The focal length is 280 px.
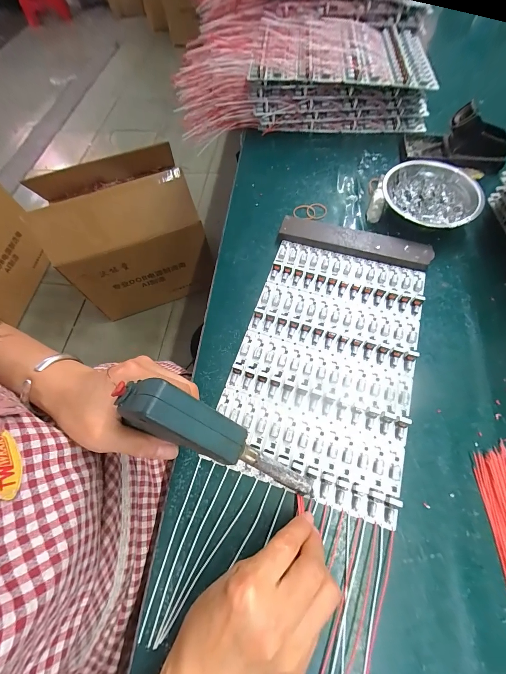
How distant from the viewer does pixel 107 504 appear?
0.277m

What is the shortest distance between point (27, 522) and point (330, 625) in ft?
0.800

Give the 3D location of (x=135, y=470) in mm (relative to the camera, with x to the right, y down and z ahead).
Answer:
(-133, 152, 321)

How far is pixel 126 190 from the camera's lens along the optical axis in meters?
0.768

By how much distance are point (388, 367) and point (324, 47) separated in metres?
0.486

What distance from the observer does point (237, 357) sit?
12.81 inches

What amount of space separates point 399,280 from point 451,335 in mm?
89

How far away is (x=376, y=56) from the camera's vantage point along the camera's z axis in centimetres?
43.3

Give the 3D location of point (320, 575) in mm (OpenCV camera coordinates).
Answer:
(47, 167, 198)

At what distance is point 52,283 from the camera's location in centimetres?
136.8

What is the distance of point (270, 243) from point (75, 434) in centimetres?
31.4

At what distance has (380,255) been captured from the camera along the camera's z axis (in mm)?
367

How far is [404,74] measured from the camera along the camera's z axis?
41.2 cm

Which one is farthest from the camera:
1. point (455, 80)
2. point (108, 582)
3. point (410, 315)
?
point (455, 80)

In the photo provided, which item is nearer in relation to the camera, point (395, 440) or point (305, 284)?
point (395, 440)

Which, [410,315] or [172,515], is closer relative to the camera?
[172,515]

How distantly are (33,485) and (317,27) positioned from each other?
0.695 metres

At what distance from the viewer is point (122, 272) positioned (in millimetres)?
987

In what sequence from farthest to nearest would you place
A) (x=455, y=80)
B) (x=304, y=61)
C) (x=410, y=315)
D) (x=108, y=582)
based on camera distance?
(x=455, y=80), (x=304, y=61), (x=410, y=315), (x=108, y=582)

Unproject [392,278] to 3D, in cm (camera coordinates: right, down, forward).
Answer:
(17.7, -7.4, 35.8)

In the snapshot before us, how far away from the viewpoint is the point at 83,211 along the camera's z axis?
0.856 m

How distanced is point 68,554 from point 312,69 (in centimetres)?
59.7

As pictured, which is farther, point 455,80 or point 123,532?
point 455,80
